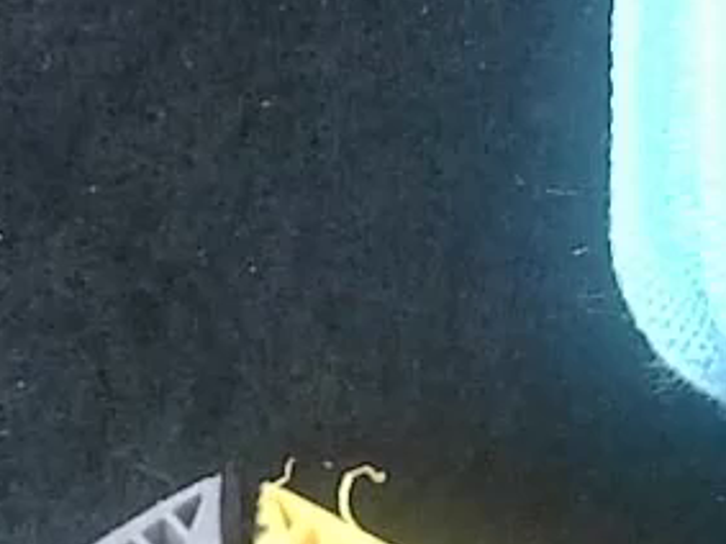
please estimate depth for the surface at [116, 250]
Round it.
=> about 7 in
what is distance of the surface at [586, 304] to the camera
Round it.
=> about 7 in
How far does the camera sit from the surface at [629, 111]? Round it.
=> about 7 in
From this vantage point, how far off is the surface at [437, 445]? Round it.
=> about 6 in
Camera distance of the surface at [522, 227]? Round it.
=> about 7 in
